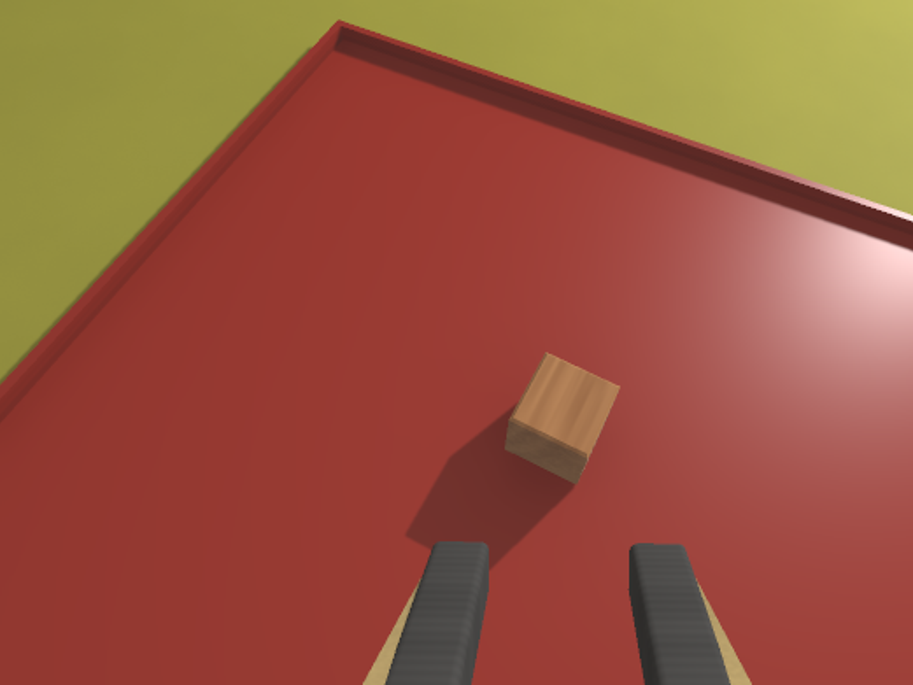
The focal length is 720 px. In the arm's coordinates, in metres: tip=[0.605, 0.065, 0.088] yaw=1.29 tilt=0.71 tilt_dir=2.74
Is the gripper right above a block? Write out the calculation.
Block: pixel (559, 417)
Where the gripper would land if it went straight down: (516, 653)
Offset right in the picture ~ 0.009 m
Offset up in the picture ~ 0.057 m
Picture right, in the arm's axes = (cos(yaw), sin(yaw)) = (cos(1.29), sin(1.29)) = (0.277, 0.961)
Picture up, in the arm's axes = (-sin(yaw), cos(yaw)) = (-0.961, 0.277)
Move = offset right * picture right + offset up * picture up = 0.009 * (0.277, 0.961) + 0.057 * (-0.961, 0.277) = (-0.052, 0.024) m
New position = tip + move = (0.605, 0.065) + (-0.052, 0.024) = (0.553, 0.089) m
Length of the move = sqrt((-0.052)**2 + 0.024**2) = 0.057 m
Lined up (within 0.02 m)? 0.057 >= 0.02, so no
